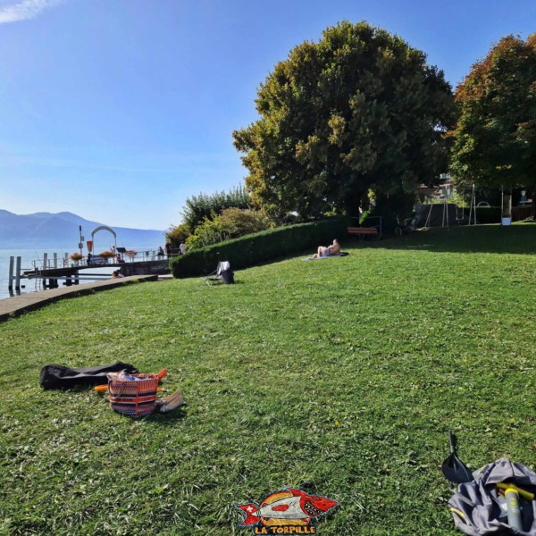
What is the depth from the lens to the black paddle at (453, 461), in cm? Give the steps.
Edges: (449, 429), (472, 480)
Physical size across the line of sight ≈ 40.8 cm
Size in the image = √((472 - 449)² + (480 - 429)²) = 56 px
Focal length ≈ 410 px
Depth = focal length × physical size / size in the image = 410 × 40.8 / 56 = 298.7 cm
